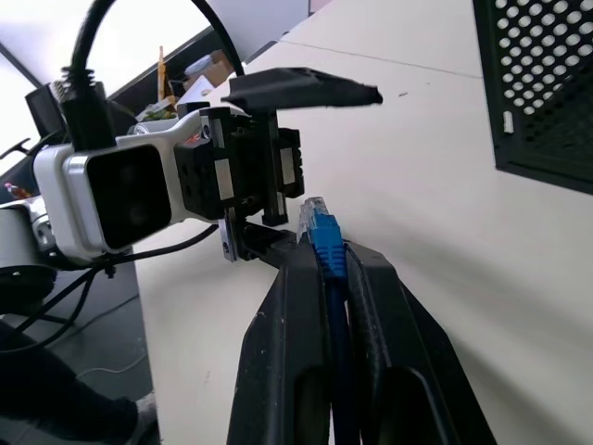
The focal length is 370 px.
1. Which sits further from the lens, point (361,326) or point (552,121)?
point (552,121)
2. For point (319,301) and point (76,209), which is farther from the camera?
point (76,209)
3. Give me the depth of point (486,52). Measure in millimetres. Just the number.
168
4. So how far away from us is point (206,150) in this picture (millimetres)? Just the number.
160
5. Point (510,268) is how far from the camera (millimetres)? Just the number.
188
